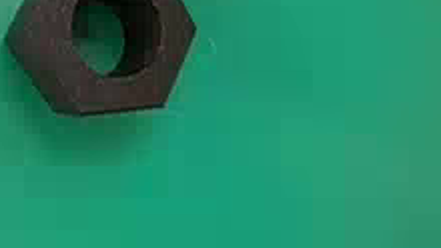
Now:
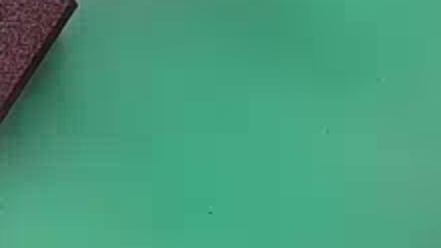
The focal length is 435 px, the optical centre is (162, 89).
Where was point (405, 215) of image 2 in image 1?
[380, 193]
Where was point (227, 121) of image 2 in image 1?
[266, 129]
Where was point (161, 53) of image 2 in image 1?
[225, 85]
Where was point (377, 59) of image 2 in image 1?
[358, 83]
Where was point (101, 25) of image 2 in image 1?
[190, 68]
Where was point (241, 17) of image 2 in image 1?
[273, 58]
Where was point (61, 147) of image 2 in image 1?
[168, 149]
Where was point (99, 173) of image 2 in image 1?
[190, 166]
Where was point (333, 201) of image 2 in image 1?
[333, 183]
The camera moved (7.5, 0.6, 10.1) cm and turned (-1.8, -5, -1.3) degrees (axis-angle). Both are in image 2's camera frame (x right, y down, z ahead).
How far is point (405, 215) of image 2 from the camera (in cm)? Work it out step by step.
Same point in image 1: (380, 193)
Lens distortion: small
Corrected for the turn = (380, 193) rotated by (1.8, 5, 1.3) degrees = (426, 189)
Shift in y = 189 - 215 = -26 px
Pixels from centre = 189 - 89 = 100 px
Depth = (focal length * move down - pixels from centre * move ahead) / shift = (435 * 0.6 - 100 * 10.1) / (-26) = (261 - 1010) / (-26) = -749 / (-26) = 28.8 cm
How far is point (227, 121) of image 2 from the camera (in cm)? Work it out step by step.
Same point in image 1: (266, 129)
Lens distortion: small
Corrected for the turn = (266, 129) rotated by (1.8, 5, 1.3) degrees = (306, 119)
Shift in x = 306 - 227 = 79 px
Pixels from centre = 306 - 162 = 144 px
Depth = (focal length * move right - pixels from centre * move ahead) / shift = (435 * 7.5 - 144 * 10.1) / 79 = (3262.5 - 1454.4) / 79 = 1808.1 / 79 = 22.9 cm
